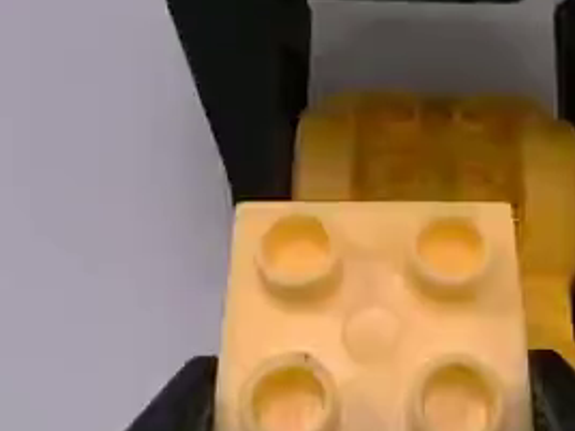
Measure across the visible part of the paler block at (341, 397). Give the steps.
Real size ~ 3.1 cm
Opposite edges: (215, 397), (531, 397)
Size in the image = 531 - 215 = 316 px
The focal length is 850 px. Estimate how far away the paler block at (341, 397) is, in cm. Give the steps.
Depth = focal length * real size / size in the image = 850 * 3.1 / 316 = 8.3 cm
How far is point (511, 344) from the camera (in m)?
0.087
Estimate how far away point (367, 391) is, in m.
0.084
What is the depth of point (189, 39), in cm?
14.1
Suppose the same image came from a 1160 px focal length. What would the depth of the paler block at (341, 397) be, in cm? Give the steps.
Depth = focal length * real size / size in the image = 1160 * 3.1 / 316 = 11.4 cm
